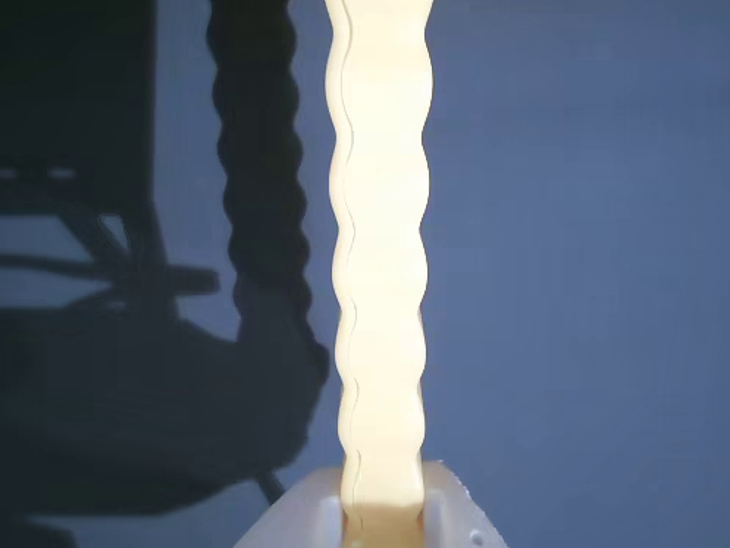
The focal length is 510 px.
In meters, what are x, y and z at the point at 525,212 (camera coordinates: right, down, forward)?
(0.042, -0.016, 0.138)

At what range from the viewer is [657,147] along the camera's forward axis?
13.7cm

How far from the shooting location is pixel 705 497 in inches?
6.10

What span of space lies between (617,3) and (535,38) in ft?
0.067

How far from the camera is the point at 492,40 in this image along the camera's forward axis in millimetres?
130

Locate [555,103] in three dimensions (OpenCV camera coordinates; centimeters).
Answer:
(4.7, -4.2, 13.3)

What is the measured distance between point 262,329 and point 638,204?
0.340 ft

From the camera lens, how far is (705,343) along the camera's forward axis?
147 millimetres

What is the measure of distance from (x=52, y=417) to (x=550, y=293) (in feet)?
0.467

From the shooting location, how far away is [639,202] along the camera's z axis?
0.456ft

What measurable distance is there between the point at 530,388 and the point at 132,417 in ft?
0.370

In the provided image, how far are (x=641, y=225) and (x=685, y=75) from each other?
37 millimetres

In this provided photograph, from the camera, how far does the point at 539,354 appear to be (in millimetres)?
145

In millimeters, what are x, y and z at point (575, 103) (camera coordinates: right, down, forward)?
(52, -42, 134)

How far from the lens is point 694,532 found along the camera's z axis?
0.514 ft

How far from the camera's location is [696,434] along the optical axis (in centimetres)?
15.1

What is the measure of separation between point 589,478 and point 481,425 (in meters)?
0.037

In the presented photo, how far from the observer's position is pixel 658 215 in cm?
14.0
